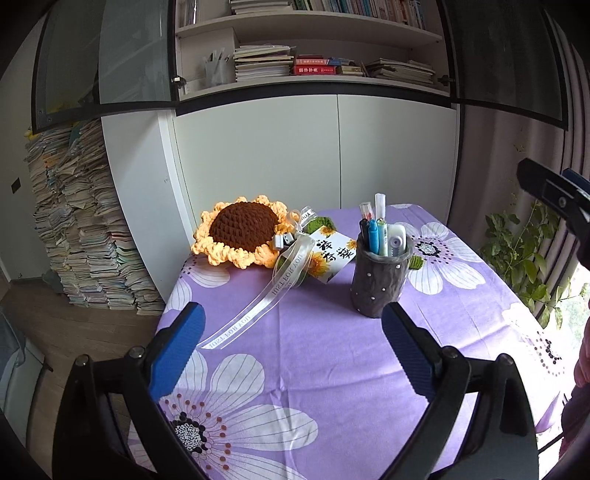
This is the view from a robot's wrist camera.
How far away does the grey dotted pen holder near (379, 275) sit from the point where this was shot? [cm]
23.9 cm
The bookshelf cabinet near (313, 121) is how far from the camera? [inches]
24.7 in
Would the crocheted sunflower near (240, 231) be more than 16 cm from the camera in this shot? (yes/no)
yes
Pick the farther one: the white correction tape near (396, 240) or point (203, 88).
point (203, 88)
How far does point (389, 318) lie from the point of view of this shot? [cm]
10.0 cm
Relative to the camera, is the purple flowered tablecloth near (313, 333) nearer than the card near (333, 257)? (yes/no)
yes
